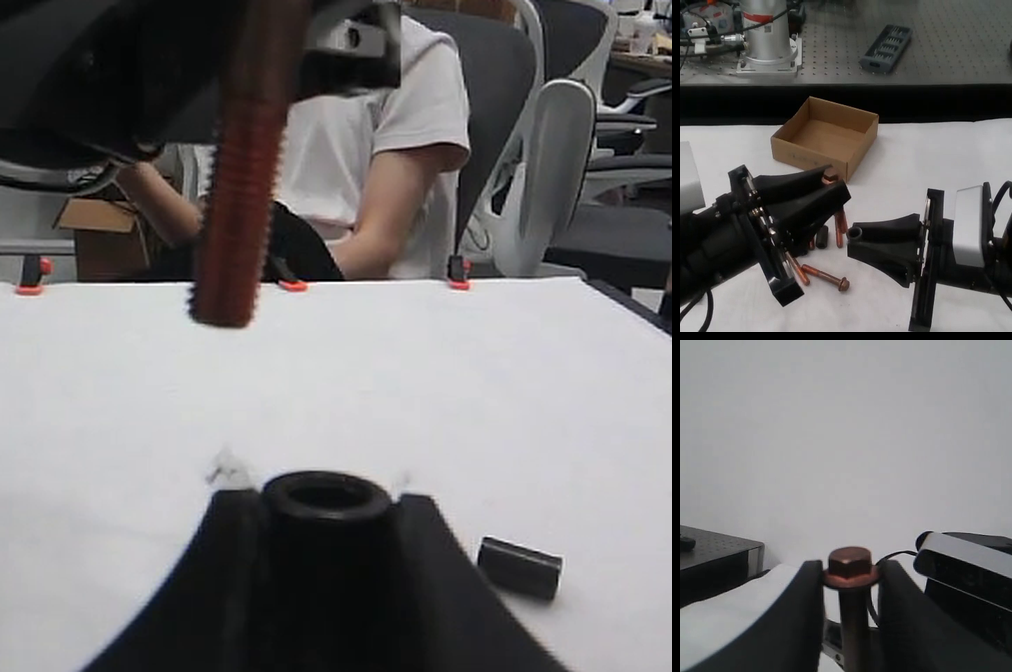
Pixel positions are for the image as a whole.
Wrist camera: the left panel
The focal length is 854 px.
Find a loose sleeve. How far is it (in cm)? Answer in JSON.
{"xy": [521, 565], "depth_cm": 35.3}
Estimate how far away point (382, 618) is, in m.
0.10
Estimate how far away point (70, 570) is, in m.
0.34
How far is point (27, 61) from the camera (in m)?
0.12
